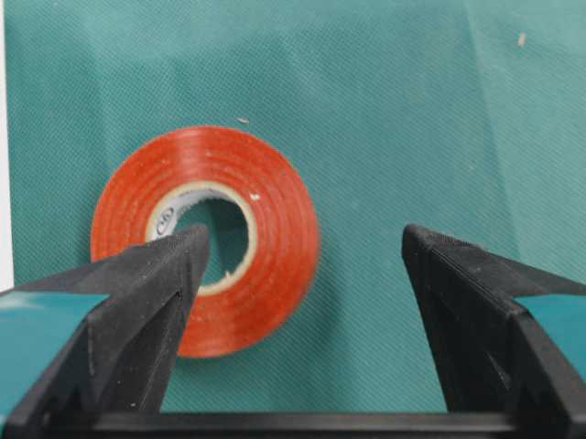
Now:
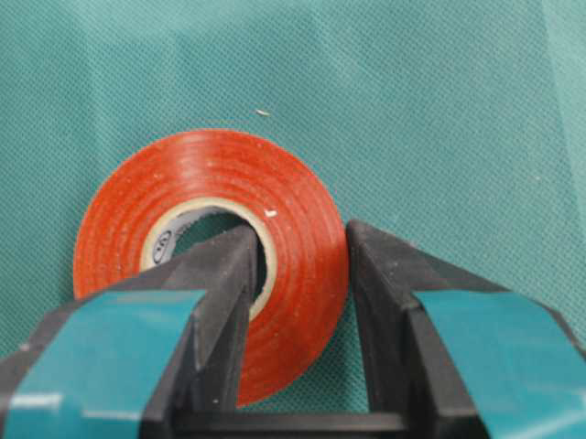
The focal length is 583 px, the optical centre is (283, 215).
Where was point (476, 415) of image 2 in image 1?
on the gripper
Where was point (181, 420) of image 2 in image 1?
on the gripper
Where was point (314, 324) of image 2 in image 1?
[286, 287]
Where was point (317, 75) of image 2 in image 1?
[287, 89]
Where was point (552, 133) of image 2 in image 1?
[482, 130]
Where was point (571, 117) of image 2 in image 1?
[497, 117]
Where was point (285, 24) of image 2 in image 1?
[260, 47]
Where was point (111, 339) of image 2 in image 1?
moved
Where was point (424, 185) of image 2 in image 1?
[378, 176]
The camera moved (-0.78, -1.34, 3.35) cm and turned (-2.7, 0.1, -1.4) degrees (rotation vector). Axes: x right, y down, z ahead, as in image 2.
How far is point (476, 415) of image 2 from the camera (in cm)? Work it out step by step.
Same point in image 1: it moves with the camera, so can't triangulate
Depth ≈ 8.1 cm
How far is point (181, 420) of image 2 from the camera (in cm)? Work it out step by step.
Same point in image 1: it moves with the camera, so can't triangulate
Depth ≈ 8.2 cm
